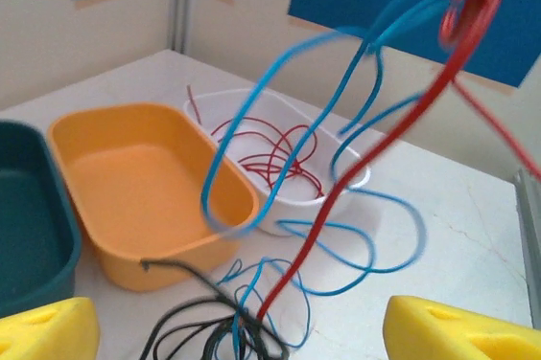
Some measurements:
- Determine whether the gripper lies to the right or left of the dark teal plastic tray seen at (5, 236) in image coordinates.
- Right.
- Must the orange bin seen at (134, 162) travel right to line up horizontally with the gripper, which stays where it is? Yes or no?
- Yes.
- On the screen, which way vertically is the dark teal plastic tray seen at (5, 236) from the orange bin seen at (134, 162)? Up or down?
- Down.
